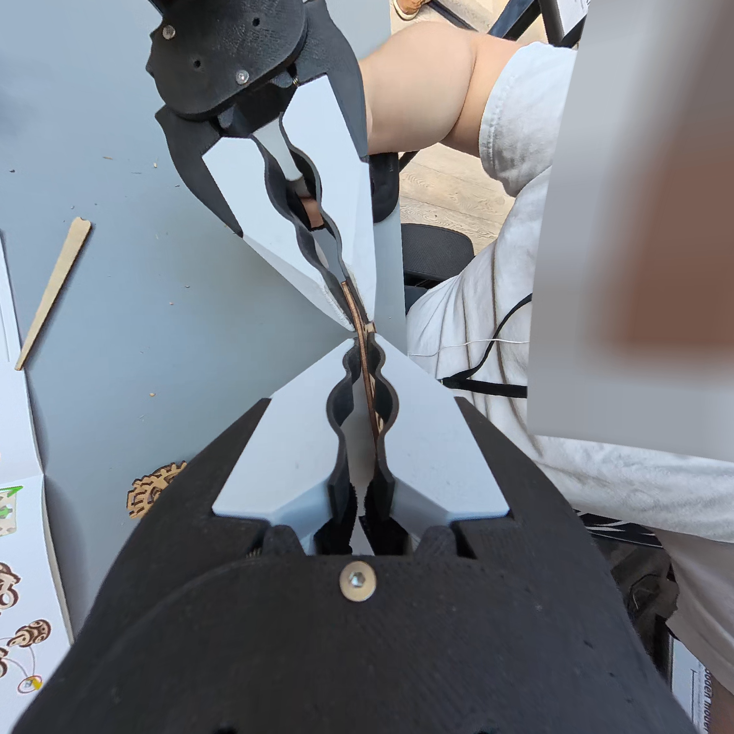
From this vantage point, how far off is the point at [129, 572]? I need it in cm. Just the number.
5.5
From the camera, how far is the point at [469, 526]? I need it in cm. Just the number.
6.2
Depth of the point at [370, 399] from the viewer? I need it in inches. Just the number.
6.0
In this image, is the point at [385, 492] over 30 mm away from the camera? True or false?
true
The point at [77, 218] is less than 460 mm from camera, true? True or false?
true
